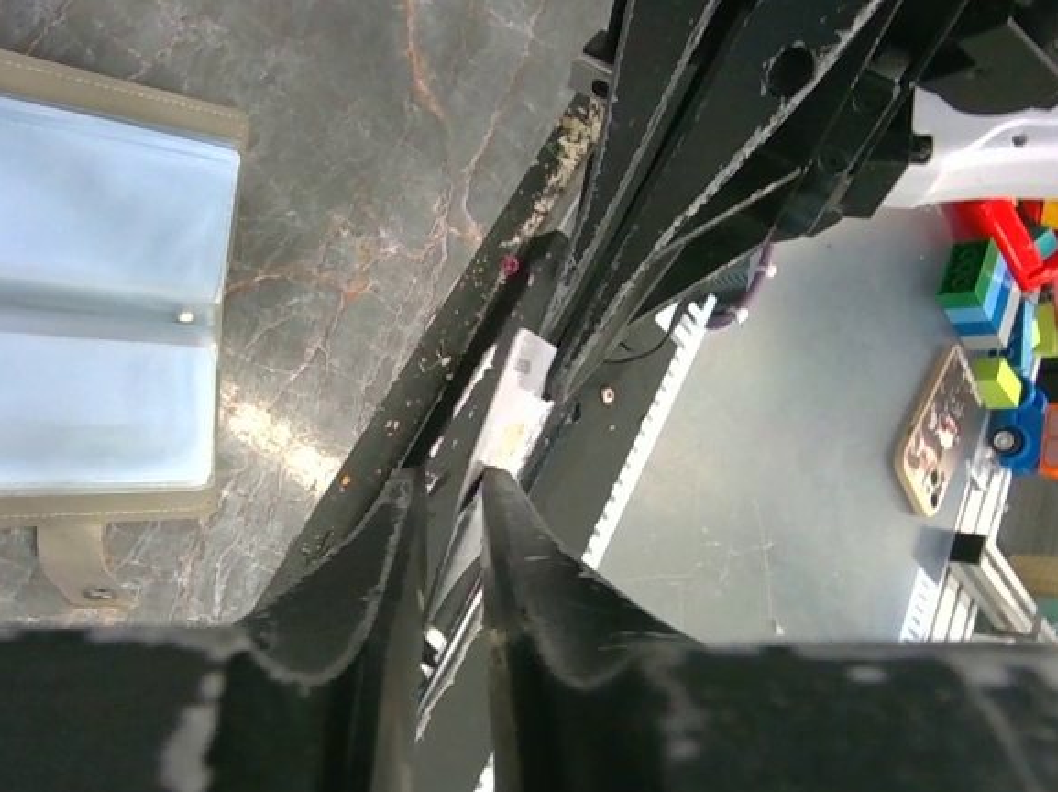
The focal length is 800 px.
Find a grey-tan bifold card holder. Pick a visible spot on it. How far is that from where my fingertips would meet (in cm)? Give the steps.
Where the fingertips would meet: pixel (453, 481), depth ~ 14.9 cm
Grey-tan bifold card holder: pixel (76, 164), depth ~ 26.4 cm
Forward = object depth - fingertip depth = 26.4 - 14.9 = 11.5 cm
Right of the fingertips ~ -12.8 cm
Down from the fingertips ~ -9.1 cm
Distance = sqrt(forward**2 + right**2 + down**2) = sqrt(11.5**2 + (-12.8)**2 + (-9.1)**2) = 19.5 cm
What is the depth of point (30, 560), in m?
0.277
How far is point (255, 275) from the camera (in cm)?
32.8
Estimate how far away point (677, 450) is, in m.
0.479
